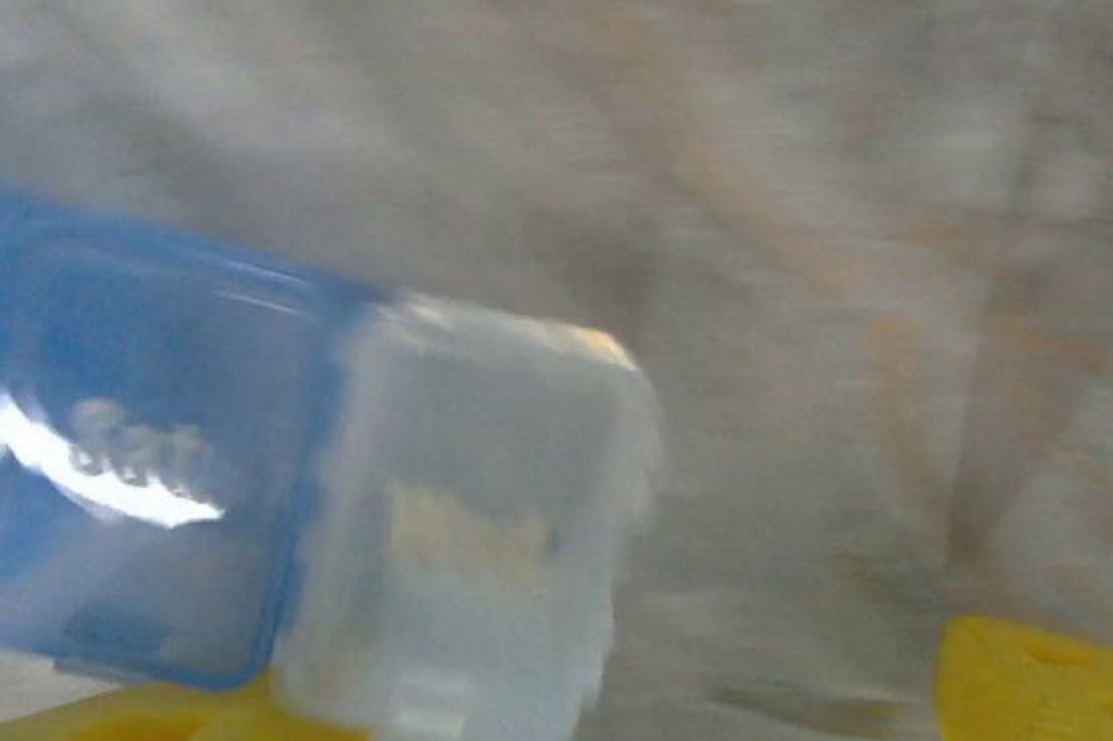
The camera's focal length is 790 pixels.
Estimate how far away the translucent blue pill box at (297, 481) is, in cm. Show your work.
Real size ≈ 4.2 cm
Edge pixels: (256, 674), (341, 280)
Size in pixels = sqrt((341 - 256)^2 + (674 - 280)^2) = 403 px
Depth = focal length * real size / size in pixels = 790 * 4.2 / 403 = 8.2 cm
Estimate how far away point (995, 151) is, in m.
0.093
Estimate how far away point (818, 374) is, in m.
0.095
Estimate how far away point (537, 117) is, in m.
0.089
